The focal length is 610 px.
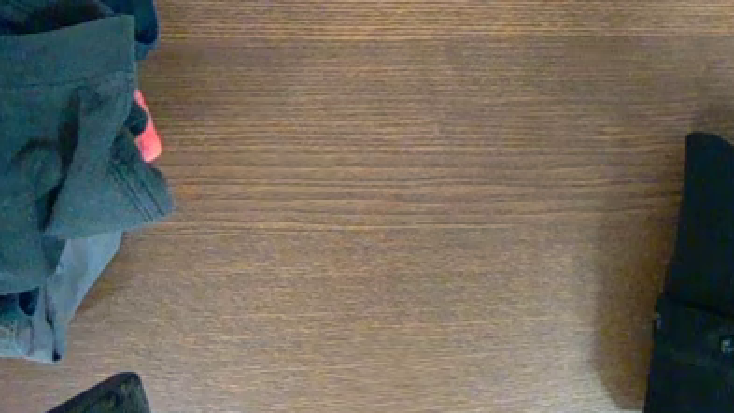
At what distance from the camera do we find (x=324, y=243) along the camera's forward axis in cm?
34.1

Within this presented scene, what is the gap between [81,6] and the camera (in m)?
0.254

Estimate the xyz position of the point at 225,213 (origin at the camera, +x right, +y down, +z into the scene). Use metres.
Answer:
(-0.075, 0.004, 0.343)

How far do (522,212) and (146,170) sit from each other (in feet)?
0.633

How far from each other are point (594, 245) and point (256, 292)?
7.50 inches

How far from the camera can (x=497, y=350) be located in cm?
33.8

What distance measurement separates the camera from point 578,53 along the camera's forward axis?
329mm

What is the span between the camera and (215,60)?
1.117 ft

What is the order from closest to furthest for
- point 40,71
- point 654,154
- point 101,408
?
point 101,408
point 40,71
point 654,154

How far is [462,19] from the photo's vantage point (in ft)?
1.089

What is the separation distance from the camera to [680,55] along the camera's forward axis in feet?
1.069

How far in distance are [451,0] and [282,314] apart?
19.7 centimetres

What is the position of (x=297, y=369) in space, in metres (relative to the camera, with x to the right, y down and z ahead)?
(-0.037, 0.089, 0.345)

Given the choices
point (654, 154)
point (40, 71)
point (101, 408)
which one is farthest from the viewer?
point (654, 154)

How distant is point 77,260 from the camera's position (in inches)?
12.89

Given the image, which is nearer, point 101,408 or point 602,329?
point 101,408

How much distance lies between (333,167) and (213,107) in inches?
2.83

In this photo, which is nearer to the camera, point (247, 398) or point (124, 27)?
point (124, 27)

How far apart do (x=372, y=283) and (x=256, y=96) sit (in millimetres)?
120

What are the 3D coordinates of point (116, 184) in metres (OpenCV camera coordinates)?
(-0.093, -0.009, 0.242)

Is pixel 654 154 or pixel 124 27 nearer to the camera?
pixel 124 27

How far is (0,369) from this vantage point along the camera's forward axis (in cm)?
35.3

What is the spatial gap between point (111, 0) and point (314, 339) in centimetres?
20.1
